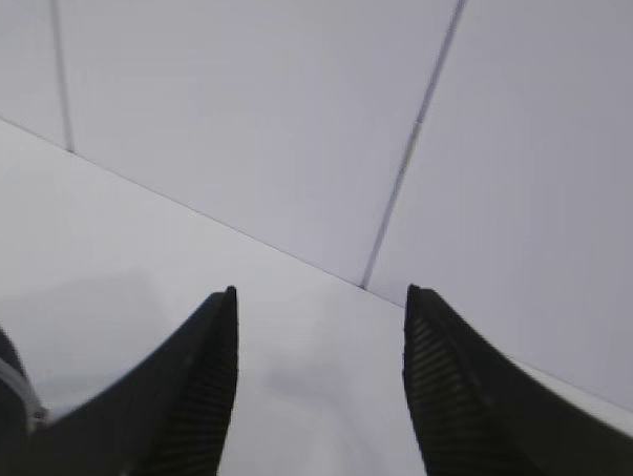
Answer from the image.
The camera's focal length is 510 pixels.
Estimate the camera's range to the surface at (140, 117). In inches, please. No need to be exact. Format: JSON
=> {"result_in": 23}
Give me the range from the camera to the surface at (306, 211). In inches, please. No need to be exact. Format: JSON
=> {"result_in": 21}
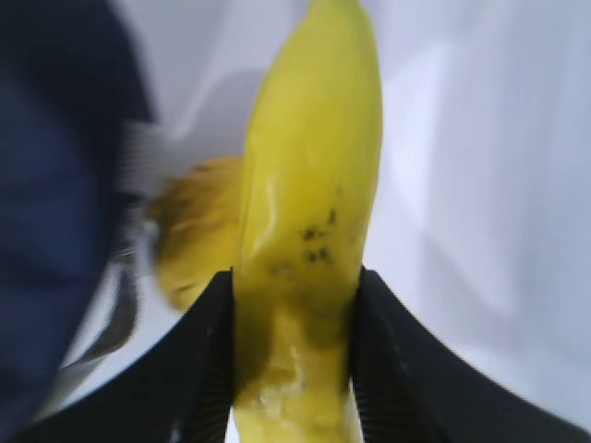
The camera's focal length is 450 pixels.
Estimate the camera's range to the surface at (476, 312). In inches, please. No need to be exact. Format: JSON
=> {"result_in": 8}
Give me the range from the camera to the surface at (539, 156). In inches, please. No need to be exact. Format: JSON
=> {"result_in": 8}
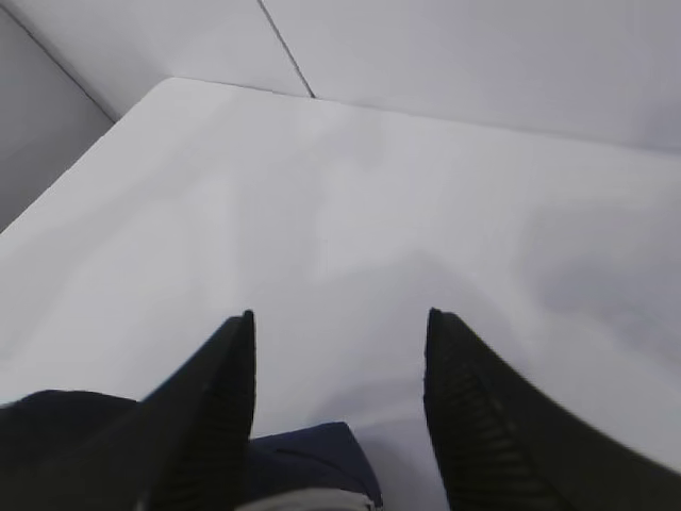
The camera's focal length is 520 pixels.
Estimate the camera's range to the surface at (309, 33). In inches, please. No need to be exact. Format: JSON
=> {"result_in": 19}
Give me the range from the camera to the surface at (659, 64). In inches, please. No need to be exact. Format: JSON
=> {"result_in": 12}
